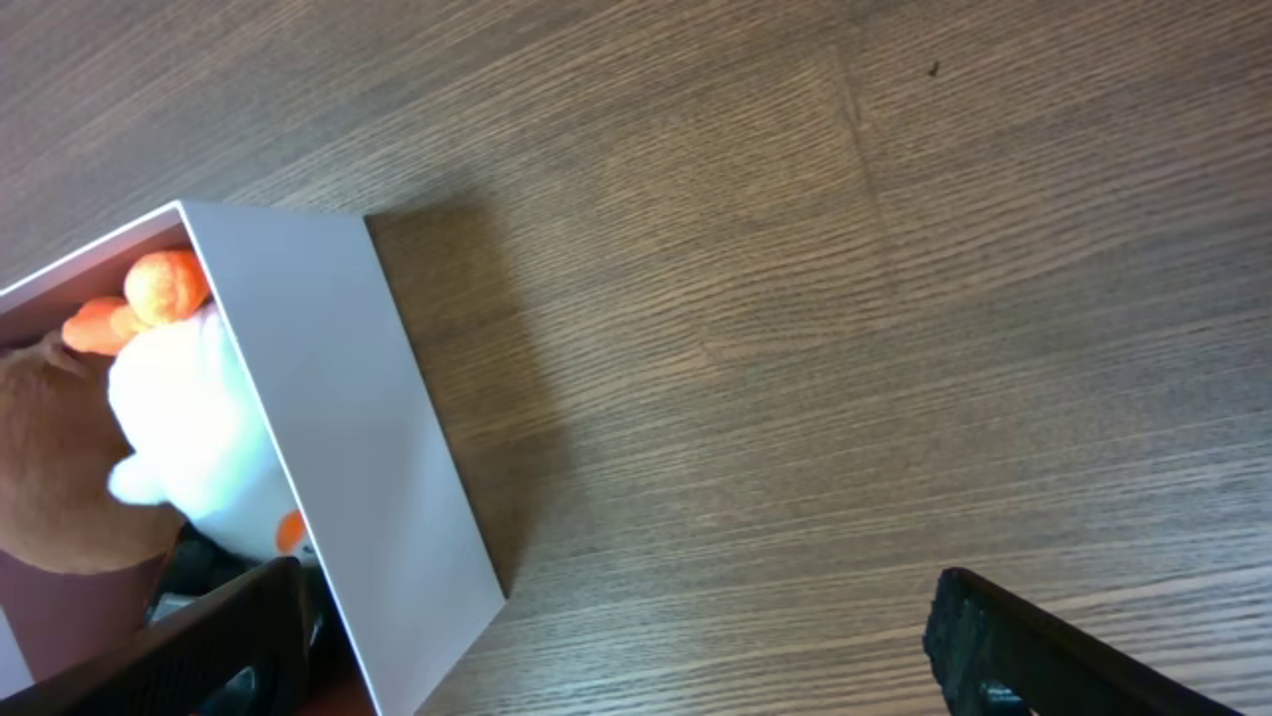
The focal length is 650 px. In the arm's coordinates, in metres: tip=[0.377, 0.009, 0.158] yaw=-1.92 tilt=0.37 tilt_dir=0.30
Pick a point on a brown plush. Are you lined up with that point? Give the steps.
Brown plush: at (72, 534)
Where the gripper would land: (728, 384)
Error right in the picture ≈ -0.256 m
Error up in the picture ≈ -0.061 m
Picture right, in the arm's axes = (cos(yaw), sin(yaw)) = (cos(-1.92), sin(-1.92)) = (-0.342, -0.940)
Picture up, in the arm's axes = (-sin(yaw), cos(yaw)) = (0.940, -0.342)
Move = error right × picture right + error up × picture up = -0.256 × (-0.342, -0.940) + (-0.061) × (0.940, -0.342) = (0.030, 0.262) m
New position = tip + move = (0.377, 0.009) + (0.030, 0.262) = (0.407, 0.271) m
Length of the move = √(0.030² + 0.262²) = 0.264 m
Lined up (within 0.02 m)? 0.264 ≥ 0.02, so no
